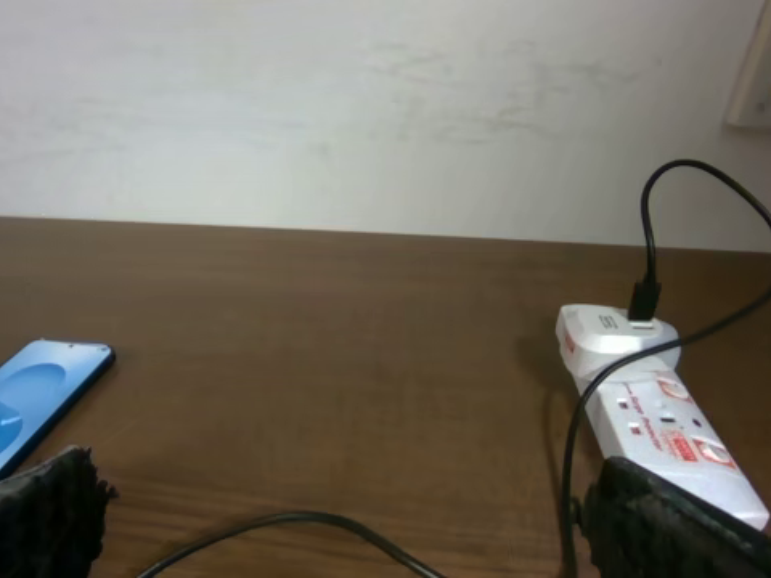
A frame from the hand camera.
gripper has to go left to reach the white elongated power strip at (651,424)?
No
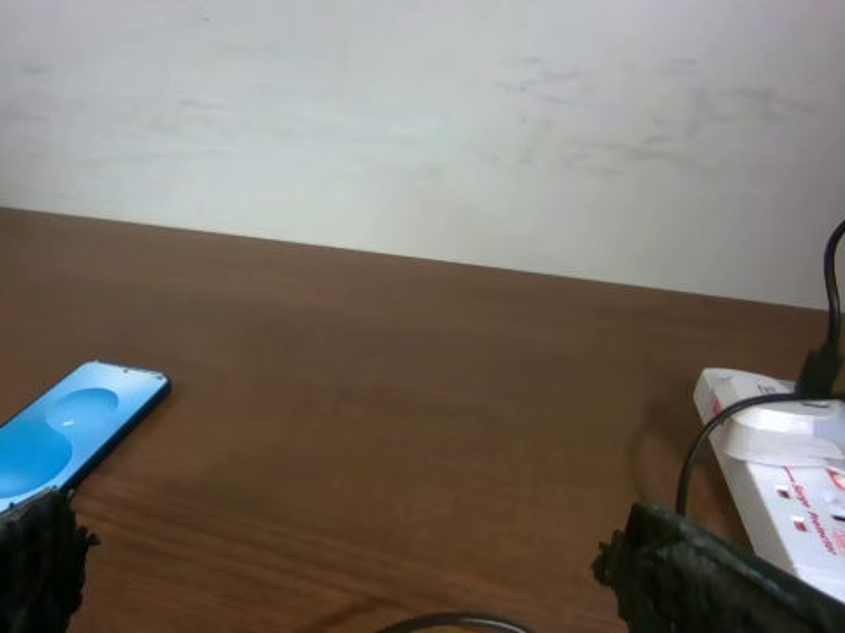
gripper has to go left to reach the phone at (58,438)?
Yes
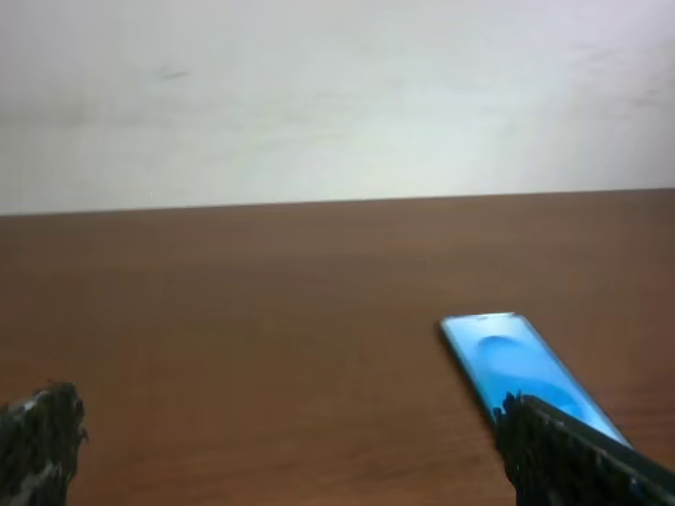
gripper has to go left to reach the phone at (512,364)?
No
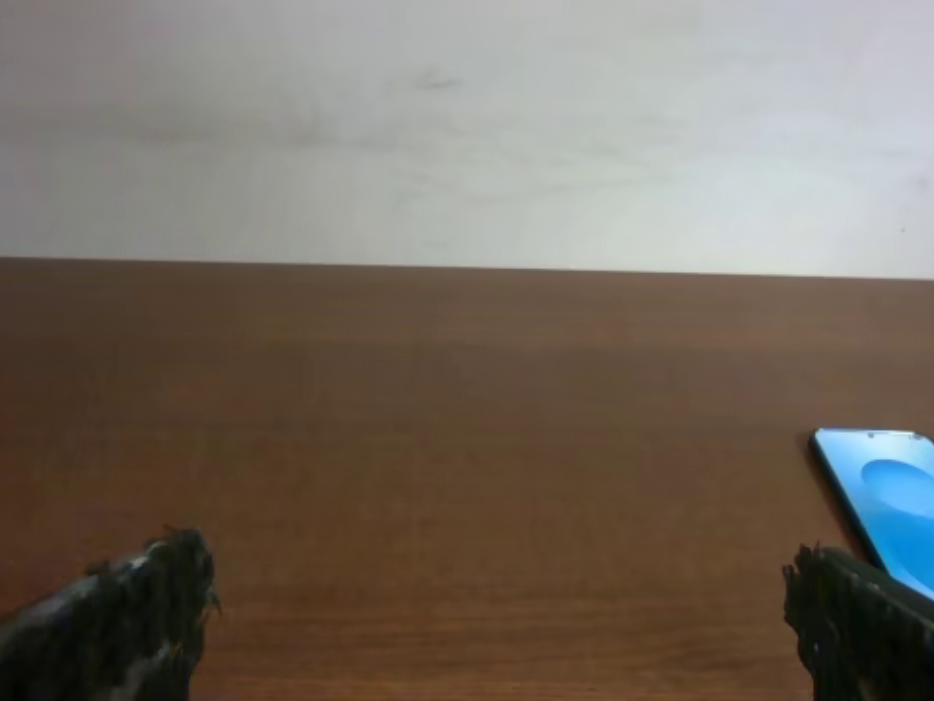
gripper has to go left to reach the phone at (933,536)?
No
